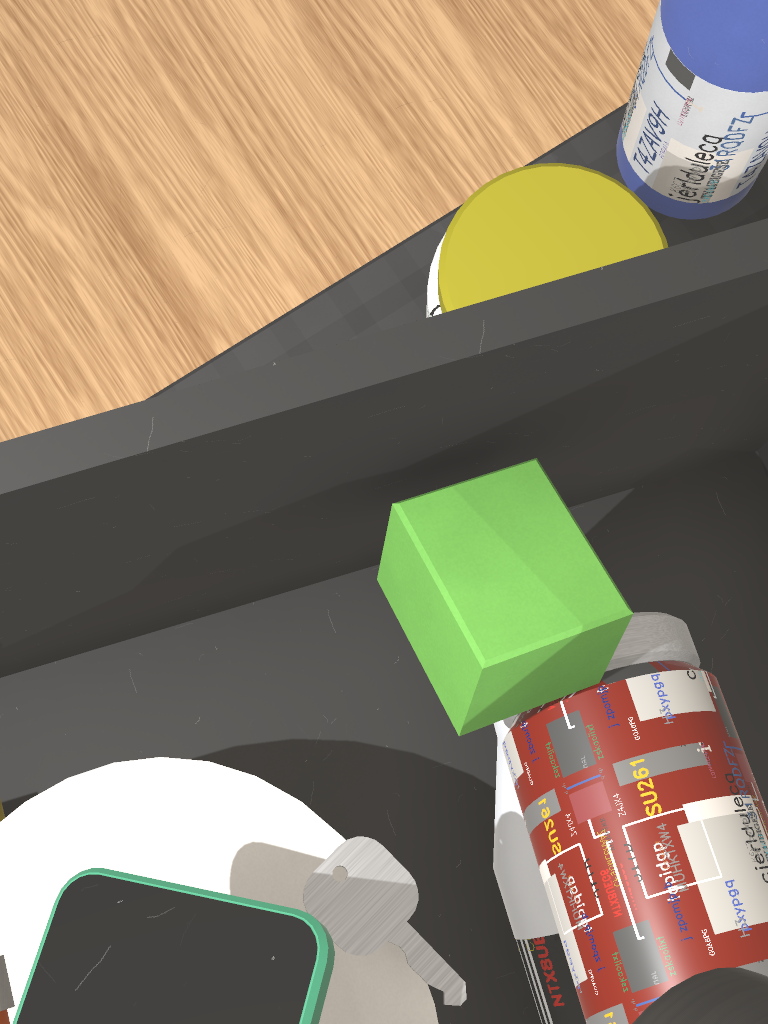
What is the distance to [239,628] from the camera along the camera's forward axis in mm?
513

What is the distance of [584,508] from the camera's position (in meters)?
0.52

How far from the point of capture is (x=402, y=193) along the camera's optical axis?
1.43 metres

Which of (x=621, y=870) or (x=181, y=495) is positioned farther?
(x=621, y=870)

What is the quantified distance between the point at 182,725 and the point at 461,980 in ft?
0.56

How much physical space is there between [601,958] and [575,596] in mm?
96

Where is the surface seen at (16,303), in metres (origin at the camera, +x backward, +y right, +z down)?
(-1.414, -0.361, -0.205)

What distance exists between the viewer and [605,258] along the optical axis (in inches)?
16.51

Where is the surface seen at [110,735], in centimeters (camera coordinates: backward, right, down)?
(-50.6, -9.6, 7.9)

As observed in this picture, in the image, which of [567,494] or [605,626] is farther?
[567,494]

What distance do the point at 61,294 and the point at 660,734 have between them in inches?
44.69

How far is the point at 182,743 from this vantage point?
1.657 feet

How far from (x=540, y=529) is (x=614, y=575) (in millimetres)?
149

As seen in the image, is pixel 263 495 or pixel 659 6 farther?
pixel 659 6

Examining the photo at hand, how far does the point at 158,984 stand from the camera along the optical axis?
0.32m

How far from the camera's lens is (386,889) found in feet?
1.22

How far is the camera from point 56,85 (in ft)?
4.80
